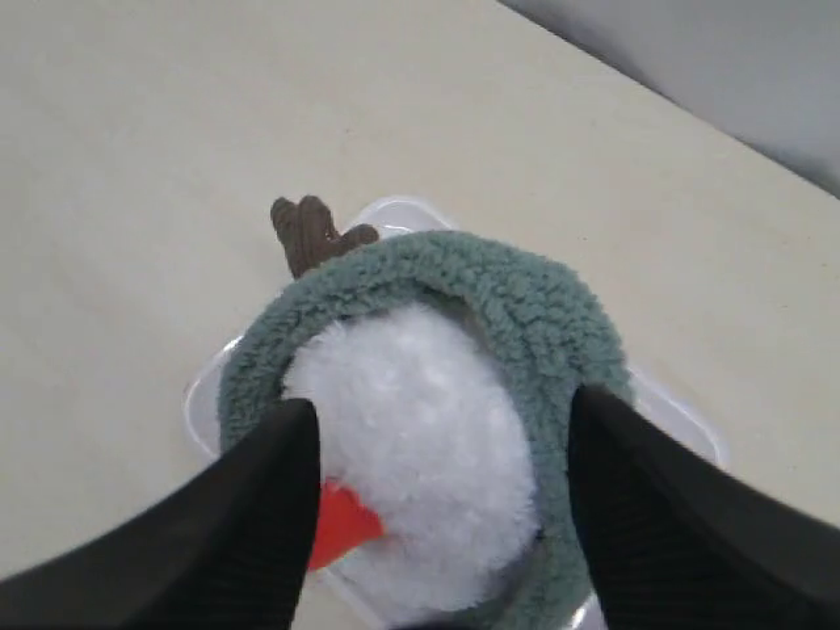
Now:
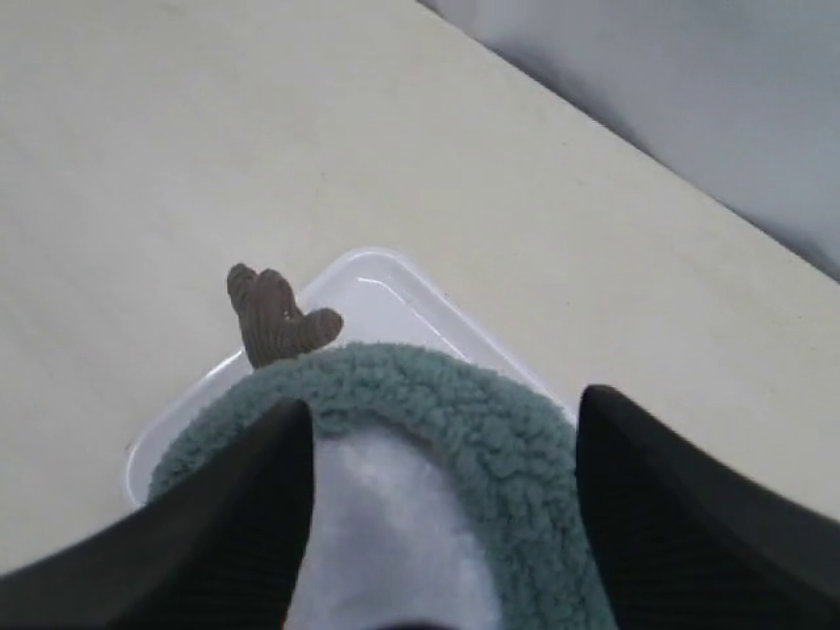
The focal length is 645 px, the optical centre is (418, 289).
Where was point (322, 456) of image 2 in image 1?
[369, 335]
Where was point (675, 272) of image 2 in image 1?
[688, 202]
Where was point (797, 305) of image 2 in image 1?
[808, 225]
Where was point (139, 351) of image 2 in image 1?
[189, 302]
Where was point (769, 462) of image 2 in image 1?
[787, 372]
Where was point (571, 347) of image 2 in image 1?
[591, 277]
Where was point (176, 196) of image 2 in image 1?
[212, 160]
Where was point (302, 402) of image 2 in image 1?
on the gripper
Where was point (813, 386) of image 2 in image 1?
[826, 300]
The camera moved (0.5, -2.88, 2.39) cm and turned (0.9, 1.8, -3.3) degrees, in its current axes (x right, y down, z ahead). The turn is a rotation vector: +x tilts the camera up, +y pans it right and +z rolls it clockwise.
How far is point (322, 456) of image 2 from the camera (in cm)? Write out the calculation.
In image 1: (369, 335)
Lens distortion: small
Without the rotation = (369, 335) rotated by (-0.9, -1.8, 3.3) degrees = (346, 342)
Disparity in y = 342 - 456 = -114 px
Pixels from centre = 342 - 289 = 53 px
Depth = (focal length * move down - pixels from centre * move ahead) / disparity = (645 * (-2.88) - 53 * 2.39) / (-114) = (-1857.6 - 126.67) / (-114) = -1984.27 / (-114) = 17.4 cm
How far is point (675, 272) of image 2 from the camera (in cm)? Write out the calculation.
In image 1: (688, 202)
Lens distortion: small
Without the rotation = (688, 202) rotated by (-0.9, -1.8, 3.3) degrees = (668, 228)
Disparity in y = 228 - 272 = -44 px
Pixels from centre = 228 - 289 = -61 px
Depth = (focal length * move down - pixels from centre * move ahead) / disparity = (645 * (-2.88) - (-61) * 2.39) / (-44) = (-1857.6 - (-145.79)) / (-44) = -1711.81 / (-44) = 38.9 cm
